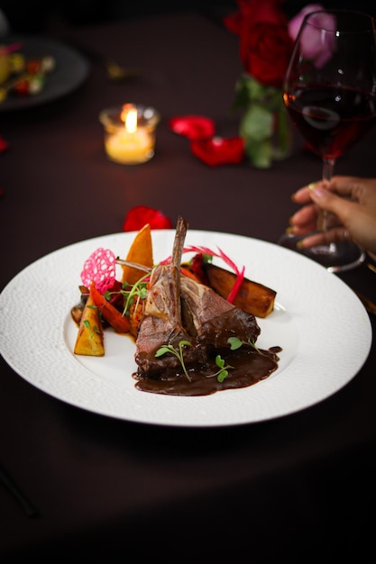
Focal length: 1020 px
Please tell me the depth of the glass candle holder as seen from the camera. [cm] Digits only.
115.7
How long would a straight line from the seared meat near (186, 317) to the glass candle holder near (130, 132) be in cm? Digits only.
43.7
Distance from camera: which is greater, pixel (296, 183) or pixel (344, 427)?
pixel (296, 183)
